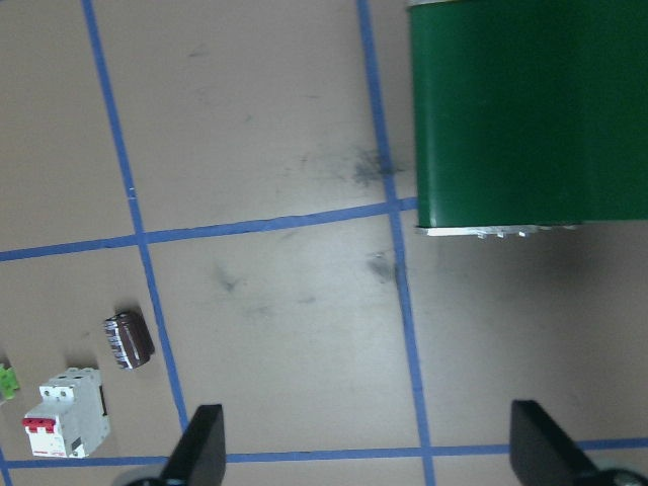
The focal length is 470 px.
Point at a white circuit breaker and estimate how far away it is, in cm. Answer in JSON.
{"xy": [68, 425], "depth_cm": 43.5}
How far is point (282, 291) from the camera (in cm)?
43.0
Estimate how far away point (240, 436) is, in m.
0.468
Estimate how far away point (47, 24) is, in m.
0.415
